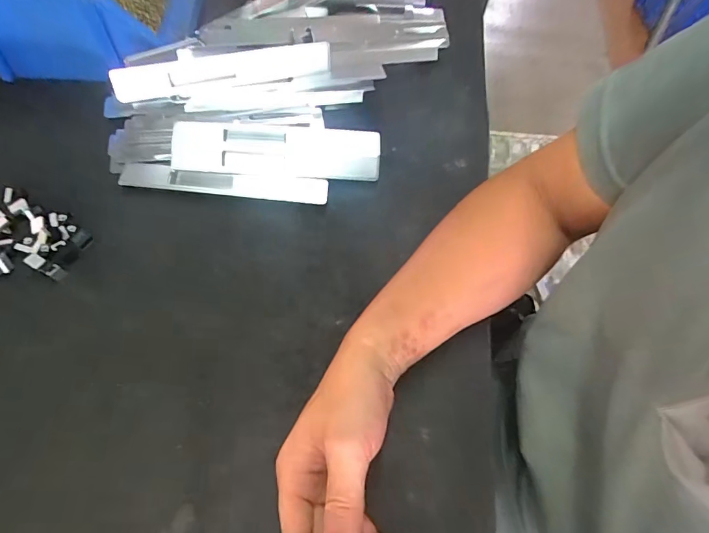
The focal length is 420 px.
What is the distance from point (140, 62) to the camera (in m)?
0.40

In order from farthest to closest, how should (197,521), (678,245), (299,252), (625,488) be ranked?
(299,252)
(197,521)
(625,488)
(678,245)

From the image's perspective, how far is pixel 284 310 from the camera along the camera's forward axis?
1.263 feet

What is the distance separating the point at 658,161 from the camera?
0.27 meters

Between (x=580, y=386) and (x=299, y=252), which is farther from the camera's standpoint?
(x=299, y=252)

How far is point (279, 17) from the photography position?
0.46 metres

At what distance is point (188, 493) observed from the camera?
1.061 ft

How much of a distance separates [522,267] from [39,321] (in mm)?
418

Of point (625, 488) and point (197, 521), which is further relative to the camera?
point (197, 521)

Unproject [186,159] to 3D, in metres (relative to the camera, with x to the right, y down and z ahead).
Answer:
(-0.172, -0.108, 0.409)

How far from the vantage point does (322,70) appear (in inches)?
16.92

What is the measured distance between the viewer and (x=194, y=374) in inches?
13.99

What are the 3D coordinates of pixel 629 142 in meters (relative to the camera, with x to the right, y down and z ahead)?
(0.168, -0.077, 0.288)

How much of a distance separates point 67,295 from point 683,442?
0.45 metres

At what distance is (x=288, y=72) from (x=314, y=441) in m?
0.34

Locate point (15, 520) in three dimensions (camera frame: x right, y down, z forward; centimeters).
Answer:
(-25.3, 19.0, 28.8)

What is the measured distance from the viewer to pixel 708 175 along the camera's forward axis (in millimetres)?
236

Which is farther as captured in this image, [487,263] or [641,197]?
[487,263]

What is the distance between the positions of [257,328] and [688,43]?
34.9 centimetres

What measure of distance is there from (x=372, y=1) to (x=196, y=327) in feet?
1.45

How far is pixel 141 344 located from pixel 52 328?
0.08 metres

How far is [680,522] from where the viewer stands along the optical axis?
23.3cm

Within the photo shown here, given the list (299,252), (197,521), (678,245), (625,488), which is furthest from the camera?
(299,252)
